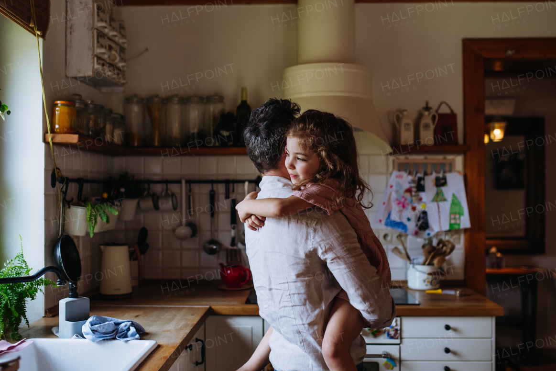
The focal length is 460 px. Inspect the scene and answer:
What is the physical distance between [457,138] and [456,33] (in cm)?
62

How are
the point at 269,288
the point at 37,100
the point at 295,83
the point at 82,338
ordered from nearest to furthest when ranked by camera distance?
the point at 269,288 → the point at 82,338 → the point at 37,100 → the point at 295,83

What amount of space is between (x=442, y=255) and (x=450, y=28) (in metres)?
1.33

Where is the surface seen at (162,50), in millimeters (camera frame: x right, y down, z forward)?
(-695, -813, 2742)

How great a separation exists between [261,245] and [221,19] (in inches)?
77.8

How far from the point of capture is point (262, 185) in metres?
1.26

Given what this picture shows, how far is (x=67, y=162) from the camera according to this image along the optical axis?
2077 millimetres

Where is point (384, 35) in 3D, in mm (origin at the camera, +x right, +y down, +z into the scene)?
(629, -890, 2726)

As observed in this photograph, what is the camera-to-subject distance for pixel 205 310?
81.0 inches

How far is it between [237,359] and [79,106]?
1370mm

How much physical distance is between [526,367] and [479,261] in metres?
1.62

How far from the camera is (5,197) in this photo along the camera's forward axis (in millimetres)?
1894

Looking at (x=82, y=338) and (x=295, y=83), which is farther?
(x=295, y=83)

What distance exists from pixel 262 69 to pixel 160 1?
736mm

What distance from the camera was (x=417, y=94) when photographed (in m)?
2.72

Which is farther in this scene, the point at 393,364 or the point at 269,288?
the point at 393,364

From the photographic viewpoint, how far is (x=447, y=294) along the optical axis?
2.44 meters

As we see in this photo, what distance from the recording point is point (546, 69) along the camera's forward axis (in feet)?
10.2

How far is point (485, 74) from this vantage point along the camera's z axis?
3.69 m

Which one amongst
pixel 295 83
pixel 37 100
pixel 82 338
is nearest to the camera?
pixel 82 338

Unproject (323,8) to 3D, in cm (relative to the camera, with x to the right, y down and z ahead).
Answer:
(25, -96, 250)

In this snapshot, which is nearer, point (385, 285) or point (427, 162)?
point (385, 285)

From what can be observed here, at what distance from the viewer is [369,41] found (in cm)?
273
